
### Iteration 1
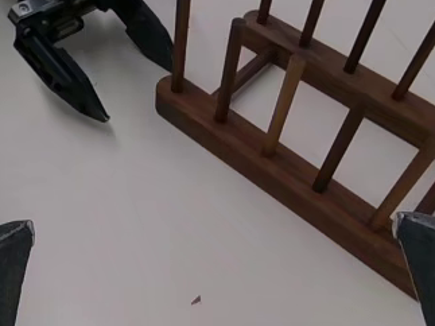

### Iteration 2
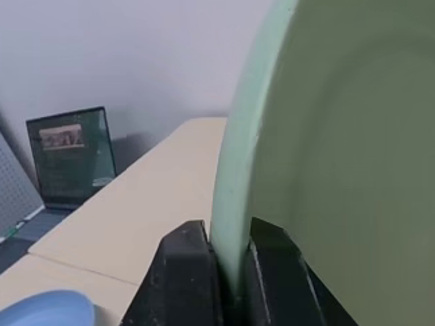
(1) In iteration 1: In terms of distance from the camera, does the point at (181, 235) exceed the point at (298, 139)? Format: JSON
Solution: {"answer": false}
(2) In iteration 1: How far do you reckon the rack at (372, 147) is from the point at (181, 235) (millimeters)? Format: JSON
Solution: {"answer_mm": 135}
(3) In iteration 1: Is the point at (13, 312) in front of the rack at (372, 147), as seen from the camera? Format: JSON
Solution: {"answer": true}
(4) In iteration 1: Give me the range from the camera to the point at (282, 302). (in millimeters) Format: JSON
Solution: {"answer_mm": 277}
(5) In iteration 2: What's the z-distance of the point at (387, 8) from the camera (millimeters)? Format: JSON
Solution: {"answer_mm": 135}
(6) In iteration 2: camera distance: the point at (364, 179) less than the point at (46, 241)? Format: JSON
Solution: {"answer": true}
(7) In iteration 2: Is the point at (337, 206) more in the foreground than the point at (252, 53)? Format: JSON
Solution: {"answer": false}
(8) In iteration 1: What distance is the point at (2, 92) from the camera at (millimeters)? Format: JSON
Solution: {"answer_mm": 339}
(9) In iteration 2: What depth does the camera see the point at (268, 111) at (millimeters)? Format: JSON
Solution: {"answer_mm": 80}
